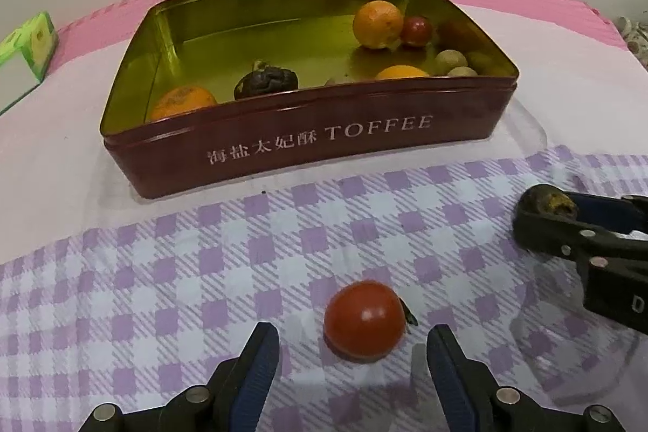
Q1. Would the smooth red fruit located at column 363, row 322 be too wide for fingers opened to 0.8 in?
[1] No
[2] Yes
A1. 2

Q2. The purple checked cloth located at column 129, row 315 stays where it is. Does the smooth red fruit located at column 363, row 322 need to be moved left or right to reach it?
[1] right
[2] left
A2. 2

